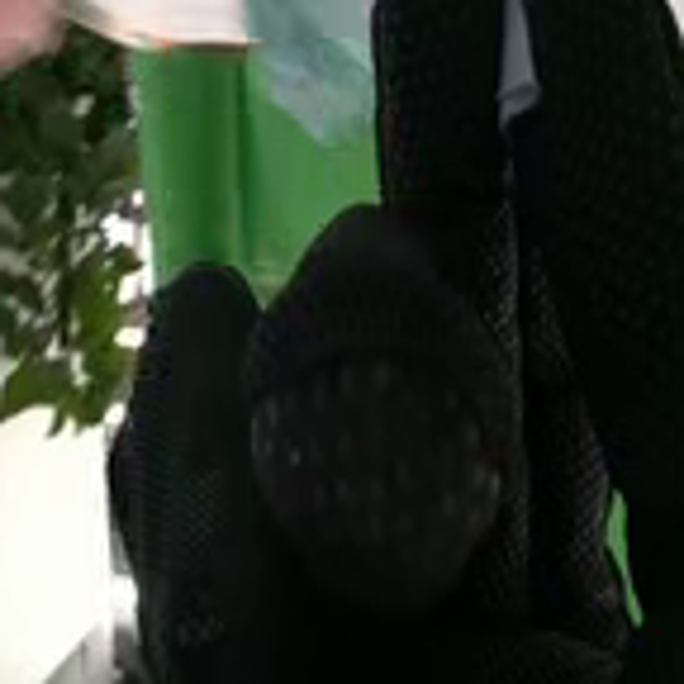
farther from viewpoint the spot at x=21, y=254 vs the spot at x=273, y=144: The spot at x=21, y=254
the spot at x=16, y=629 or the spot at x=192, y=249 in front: The spot at x=192, y=249
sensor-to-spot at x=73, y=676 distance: 3.18 m
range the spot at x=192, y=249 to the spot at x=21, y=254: 1.76 m
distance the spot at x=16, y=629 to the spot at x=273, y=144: 2.35 m
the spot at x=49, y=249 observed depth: 2.75 m
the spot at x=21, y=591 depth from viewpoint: 2.87 m
